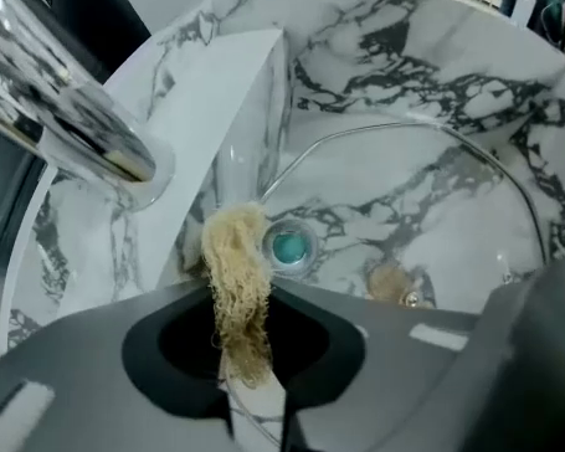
1. Point (193, 91) is it farther from camera than point (268, 91)?
No
2. Say the depth of point (282, 153). Give it in centimetres. Leave out the unit.
23
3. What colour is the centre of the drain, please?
Teal green
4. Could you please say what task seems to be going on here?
The gripper seems to be cleaning a marble-patterned sink with a beige, stringy scrubber.
5. From where this photo was taken, how far away is the beige scrubber located at (237, 268)? Give it in centimetres. Leave out the unit.
9
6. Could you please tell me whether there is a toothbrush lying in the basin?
No, there isn't.
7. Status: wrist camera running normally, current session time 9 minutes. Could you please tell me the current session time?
9 minutes
8. 10 centimeters — is point (352, 181) closer than that to the camera?
No
